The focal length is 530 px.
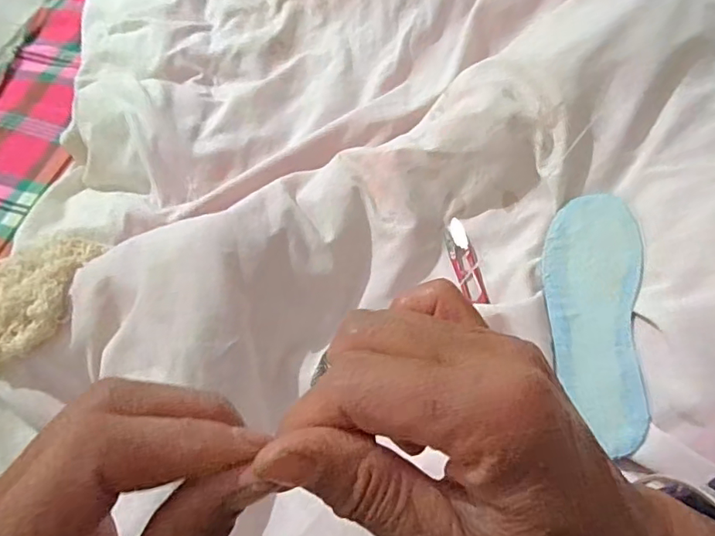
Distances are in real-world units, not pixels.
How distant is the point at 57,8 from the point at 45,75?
0.18m

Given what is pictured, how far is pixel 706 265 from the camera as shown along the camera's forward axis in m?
0.41

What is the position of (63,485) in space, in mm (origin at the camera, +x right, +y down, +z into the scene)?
(-65, 49, 121)

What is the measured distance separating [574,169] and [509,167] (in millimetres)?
63

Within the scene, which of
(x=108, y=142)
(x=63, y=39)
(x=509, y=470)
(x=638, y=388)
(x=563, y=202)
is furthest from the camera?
(x=63, y=39)

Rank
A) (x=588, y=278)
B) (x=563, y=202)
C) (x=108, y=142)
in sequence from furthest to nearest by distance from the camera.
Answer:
1. (x=108, y=142)
2. (x=563, y=202)
3. (x=588, y=278)

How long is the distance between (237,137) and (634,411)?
1.720 ft

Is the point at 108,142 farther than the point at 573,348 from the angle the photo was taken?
Yes

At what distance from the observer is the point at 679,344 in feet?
1.27

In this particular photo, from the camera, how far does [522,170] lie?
1.710 ft

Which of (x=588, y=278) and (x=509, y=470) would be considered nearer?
(x=509, y=470)

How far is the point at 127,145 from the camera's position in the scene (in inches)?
25.60

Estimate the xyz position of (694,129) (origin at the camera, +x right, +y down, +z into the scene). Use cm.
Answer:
(32.9, -13.6, 50.0)

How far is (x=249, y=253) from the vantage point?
48.3cm

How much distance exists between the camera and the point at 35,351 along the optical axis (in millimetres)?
503

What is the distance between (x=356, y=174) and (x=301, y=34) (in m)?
0.32

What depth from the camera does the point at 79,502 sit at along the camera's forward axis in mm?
121

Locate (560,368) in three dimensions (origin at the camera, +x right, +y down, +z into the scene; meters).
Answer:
(0.166, 0.082, 0.422)

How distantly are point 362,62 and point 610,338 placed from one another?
1.622ft

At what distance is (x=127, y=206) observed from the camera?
64.7 centimetres

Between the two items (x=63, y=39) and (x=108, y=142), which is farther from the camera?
(x=63, y=39)

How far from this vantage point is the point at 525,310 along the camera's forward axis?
17.08 inches

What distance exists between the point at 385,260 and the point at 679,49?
37.1 centimetres
